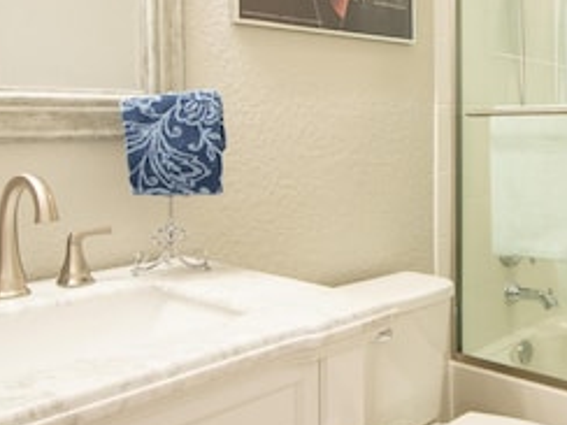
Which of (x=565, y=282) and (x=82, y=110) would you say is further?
(x=565, y=282)

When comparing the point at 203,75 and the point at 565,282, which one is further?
the point at 565,282

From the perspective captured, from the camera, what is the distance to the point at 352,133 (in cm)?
173

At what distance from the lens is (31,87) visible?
124cm

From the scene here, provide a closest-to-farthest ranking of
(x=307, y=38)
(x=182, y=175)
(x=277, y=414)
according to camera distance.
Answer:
(x=277, y=414) → (x=182, y=175) → (x=307, y=38)

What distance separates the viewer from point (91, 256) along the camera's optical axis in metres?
1.34

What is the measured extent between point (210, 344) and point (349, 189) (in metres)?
0.93

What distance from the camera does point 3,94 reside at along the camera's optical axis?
3.91ft

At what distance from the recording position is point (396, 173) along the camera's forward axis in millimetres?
1864

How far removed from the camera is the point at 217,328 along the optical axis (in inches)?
37.8

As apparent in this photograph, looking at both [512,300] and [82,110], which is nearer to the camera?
[82,110]

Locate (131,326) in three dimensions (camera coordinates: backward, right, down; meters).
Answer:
(-1.23, -0.24, 0.18)

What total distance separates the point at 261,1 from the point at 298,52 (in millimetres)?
161

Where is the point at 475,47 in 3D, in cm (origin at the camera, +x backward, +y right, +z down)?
(-195, 58, -50)

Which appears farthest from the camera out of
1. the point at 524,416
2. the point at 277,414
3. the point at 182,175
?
the point at 524,416

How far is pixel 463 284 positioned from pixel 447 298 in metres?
0.39

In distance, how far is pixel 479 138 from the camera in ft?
6.45

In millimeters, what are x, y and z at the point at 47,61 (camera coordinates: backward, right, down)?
(-1249, -398, -269)

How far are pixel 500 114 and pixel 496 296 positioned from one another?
21.7 inches

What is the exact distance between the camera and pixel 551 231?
6.09 ft

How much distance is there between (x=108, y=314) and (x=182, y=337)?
0.33 m

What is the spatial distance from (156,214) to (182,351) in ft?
1.91

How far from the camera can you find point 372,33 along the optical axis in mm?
1721
